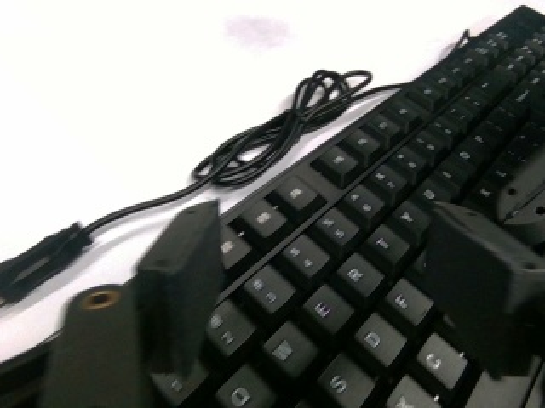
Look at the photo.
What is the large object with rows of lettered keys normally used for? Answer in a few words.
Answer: Typing on a computer
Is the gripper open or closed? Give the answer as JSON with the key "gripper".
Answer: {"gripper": "open"}
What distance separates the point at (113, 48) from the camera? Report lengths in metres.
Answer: 0.244
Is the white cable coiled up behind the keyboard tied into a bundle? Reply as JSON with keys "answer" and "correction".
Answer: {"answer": "yes", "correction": "The bundled cable is black, not white."}
